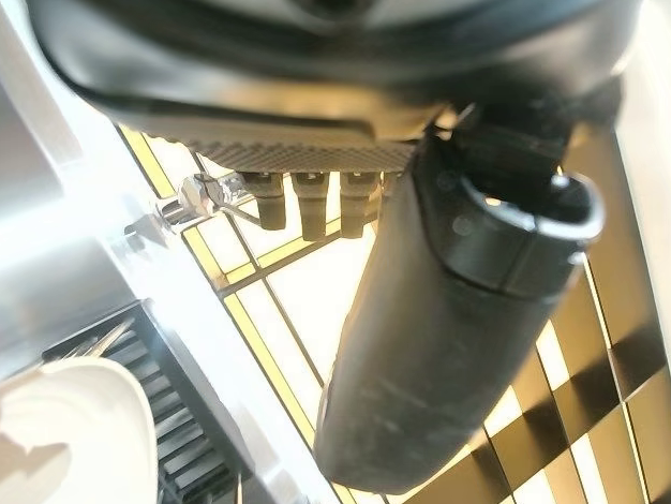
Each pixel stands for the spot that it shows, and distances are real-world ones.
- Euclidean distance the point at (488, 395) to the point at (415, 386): 1.4 cm
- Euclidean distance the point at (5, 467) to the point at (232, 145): 17.0 cm
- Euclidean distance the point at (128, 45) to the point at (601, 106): 7.0 cm
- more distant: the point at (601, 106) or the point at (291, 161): the point at (291, 161)
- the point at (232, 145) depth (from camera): 7.1 cm
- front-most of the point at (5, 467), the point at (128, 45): the point at (128, 45)
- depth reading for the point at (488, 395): 6.3 cm
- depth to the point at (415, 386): 6.5 cm
